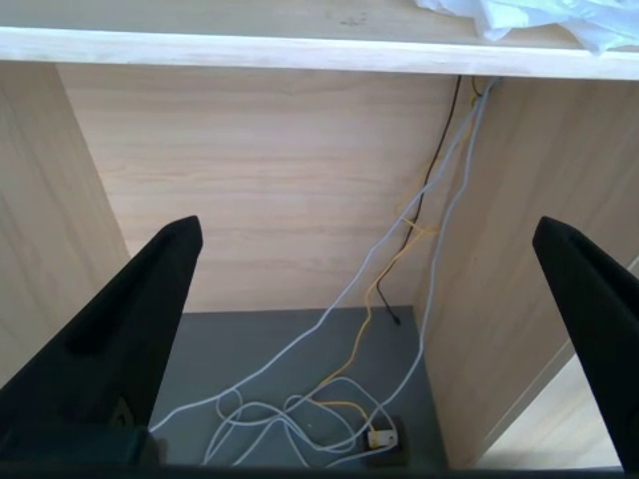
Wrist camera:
1. Of the spot at pixel 284,325 and the spot at pixel 137,145, which is a longer way from the camera?
spot at pixel 284,325
2. Of the spot at pixel 302,127 and the spot at pixel 49,176, which is a longer way from the camera?
spot at pixel 302,127
3. Of the spot at pixel 388,43 and the spot at pixel 286,92, which is a longer way from the camera?
spot at pixel 286,92
4. Is the spot at pixel 531,39 in excess of 20cm from the lens?
yes
5. distance from the spot at pixel 137,145 to the spot at pixel 49,176 (cm)? Leave out the unit.
17.2
6. Straight-line distance, the spot at pixel 388,43 to the spot at pixel 302,127 (cm)? Leave out the unit.
60.8
